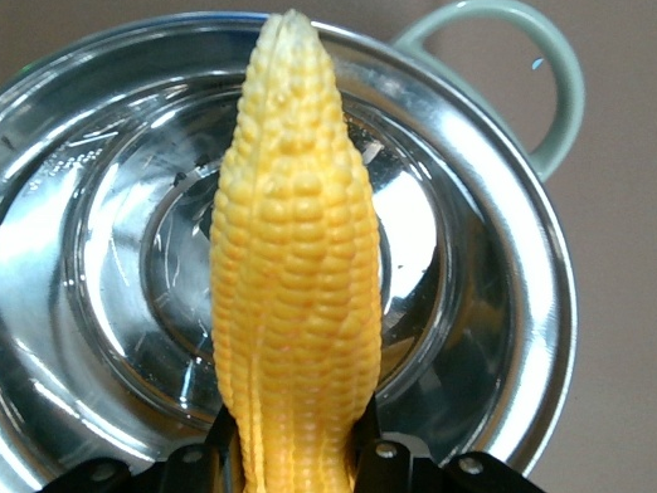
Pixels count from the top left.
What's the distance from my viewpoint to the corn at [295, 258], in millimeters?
115
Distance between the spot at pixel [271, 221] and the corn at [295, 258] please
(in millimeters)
10
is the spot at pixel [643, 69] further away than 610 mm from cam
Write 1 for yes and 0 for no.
0
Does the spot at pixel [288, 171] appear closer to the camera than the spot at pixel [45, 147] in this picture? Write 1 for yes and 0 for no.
1
